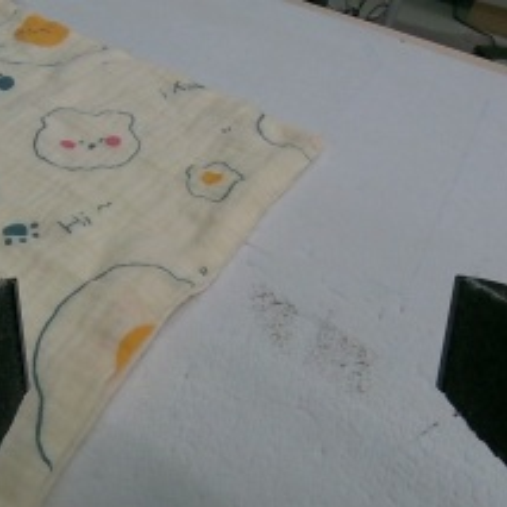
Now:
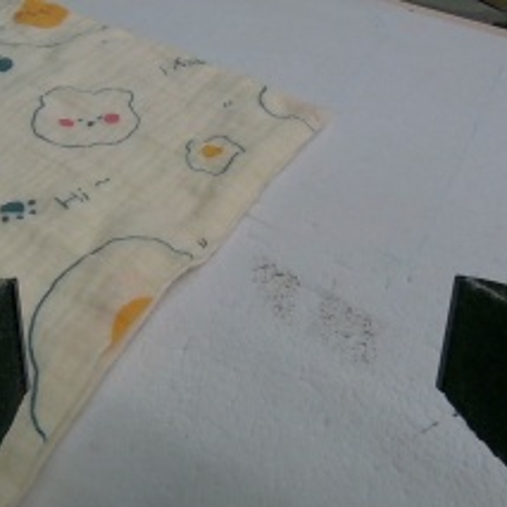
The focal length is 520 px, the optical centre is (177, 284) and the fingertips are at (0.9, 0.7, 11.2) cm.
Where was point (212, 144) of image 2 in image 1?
[211, 171]
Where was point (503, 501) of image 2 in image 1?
out of view
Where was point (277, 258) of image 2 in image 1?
[274, 286]
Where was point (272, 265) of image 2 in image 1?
[270, 294]
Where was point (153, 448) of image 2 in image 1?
[156, 476]
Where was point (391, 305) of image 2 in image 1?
[385, 336]
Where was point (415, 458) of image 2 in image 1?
[408, 488]
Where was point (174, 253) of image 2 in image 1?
[176, 280]
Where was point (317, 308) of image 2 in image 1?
[314, 337]
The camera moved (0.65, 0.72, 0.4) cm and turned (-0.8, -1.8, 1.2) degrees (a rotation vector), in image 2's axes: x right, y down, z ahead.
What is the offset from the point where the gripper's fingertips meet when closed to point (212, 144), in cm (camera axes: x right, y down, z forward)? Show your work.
Match in image 1: (211, 171)
Lens distortion: small
With the camera's turn undone = (211, 171) rotated by (0.8, 1.8, -1.2) degrees = (225, 162)
Parallax in y = 162 − 144 = 18 px
Pixels from centre = 162 − 284 = -122 px
Depth = (focal length × move down − pixels from centre × move ahead) ÷ parallax = (520 × 0.72 − (-122) × 0.4) ÷ 18 = (374.4 − (-48.8)) ÷ 18 = 423.2 ÷ 18 = 23.5 cm
Right of the camera = (x − centre x) × depth ÷ focal length = (212 − 177) × 23.5 ÷ 520 = 1.6 cm
Down from the camera = (y − centre y) × depth ÷ focal length = (144 − 284) × 23.5 ÷ 520 = -6.3 cm
Offset = (right, down, depth) − fingertips = (1.6, -6.3, 23.5) − (0.9, 0.7, 11.2) = (0.7, -7.0, 12.3) cm
If I closed now, would that point be between the fingertips? no
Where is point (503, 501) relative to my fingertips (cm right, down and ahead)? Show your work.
Match in image 1: out of view, so can't triangulate
Depth ≈ 13.9 cm
Right of the camera = (x − centre x) × depth ÷ focal length = (503 − 177) × 13.9 ÷ 520 = 8.7 cm
Down from the camera = (y − centre y) × depth ÷ focal length = (501 − 284) × 13.9 ÷ 520 = 5.8 cm
Offset = (right, down, depth) − fingertips = (8.7, 5.8, 13.9) − (0.9, 0.7, 11.2) = (7.8, 5.1, 2.7) cm
If I closed now, would that point be between the fingertips? no
